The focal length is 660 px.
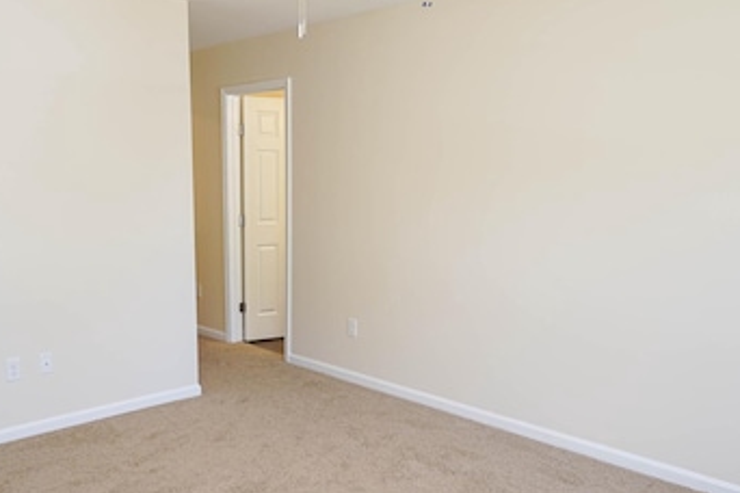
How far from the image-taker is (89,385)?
3.67 metres

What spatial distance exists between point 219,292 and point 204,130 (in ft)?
4.48

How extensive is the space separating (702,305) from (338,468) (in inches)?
71.9

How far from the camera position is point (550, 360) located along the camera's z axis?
3555mm

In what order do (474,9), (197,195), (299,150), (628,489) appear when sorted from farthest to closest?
(197,195), (299,150), (474,9), (628,489)

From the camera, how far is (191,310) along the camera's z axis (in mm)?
4105

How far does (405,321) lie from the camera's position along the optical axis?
4.21 metres

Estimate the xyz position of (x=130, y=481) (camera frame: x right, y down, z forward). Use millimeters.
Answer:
(-1136, 1114, 2939)

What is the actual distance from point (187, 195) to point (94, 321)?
94cm

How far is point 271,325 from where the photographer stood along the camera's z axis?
576cm

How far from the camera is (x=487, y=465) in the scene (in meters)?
3.27

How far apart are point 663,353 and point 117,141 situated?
9.99ft

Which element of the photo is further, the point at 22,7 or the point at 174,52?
the point at 174,52

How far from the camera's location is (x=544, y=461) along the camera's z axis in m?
3.34

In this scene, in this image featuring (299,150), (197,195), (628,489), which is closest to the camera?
(628,489)

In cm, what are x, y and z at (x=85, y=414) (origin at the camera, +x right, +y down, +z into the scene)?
(-167, 98, 364)

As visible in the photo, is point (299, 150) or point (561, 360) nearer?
point (561, 360)

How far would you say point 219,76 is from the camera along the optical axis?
17.5 feet

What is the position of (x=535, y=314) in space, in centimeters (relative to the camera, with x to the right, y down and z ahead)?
(88, 38, 360)

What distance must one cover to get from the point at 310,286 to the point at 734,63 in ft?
9.43

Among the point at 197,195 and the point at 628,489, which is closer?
the point at 628,489

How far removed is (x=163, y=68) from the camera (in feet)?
12.7

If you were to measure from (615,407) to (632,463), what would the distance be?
282 mm
